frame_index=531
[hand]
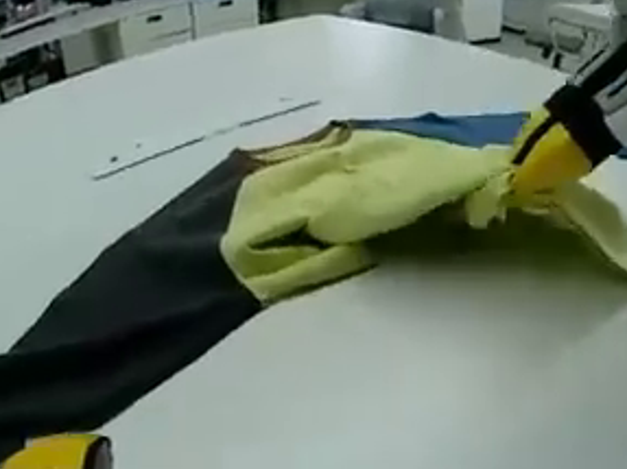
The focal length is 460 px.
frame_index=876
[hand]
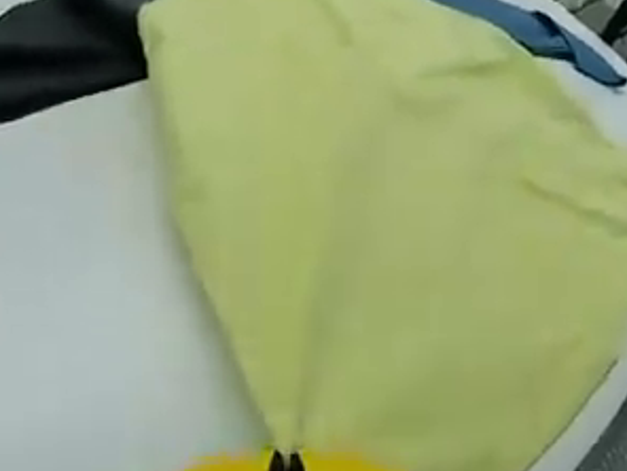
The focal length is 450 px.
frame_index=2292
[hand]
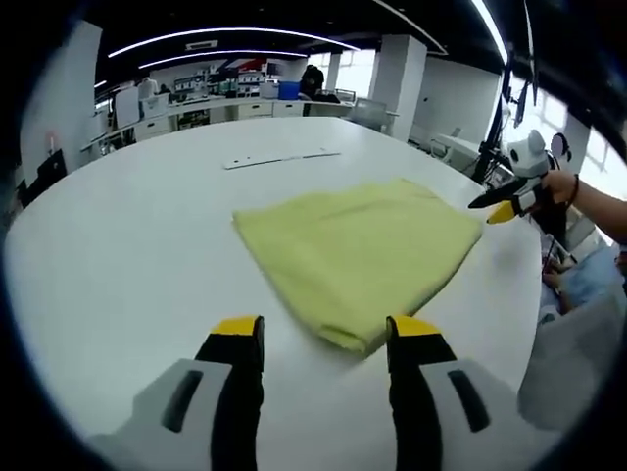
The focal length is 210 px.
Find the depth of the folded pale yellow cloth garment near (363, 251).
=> about 234 millimetres
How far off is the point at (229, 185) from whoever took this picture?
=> about 322 millimetres
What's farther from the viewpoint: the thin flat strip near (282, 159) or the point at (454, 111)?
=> the point at (454, 111)
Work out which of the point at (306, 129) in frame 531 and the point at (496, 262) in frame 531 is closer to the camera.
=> the point at (496, 262) in frame 531
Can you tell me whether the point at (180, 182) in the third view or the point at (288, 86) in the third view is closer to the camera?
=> the point at (180, 182) in the third view
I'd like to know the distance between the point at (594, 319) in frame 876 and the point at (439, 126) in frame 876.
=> about 131 millimetres
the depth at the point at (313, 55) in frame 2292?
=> about 5100 millimetres
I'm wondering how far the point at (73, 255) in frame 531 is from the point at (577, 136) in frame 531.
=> about 354 millimetres
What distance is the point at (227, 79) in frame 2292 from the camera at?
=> about 4194 millimetres
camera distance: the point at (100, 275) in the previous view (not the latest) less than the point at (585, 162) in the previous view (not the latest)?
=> yes
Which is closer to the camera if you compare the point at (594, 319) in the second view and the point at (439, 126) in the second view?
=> the point at (594, 319) in the second view
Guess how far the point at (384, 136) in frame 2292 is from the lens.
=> about 837 millimetres
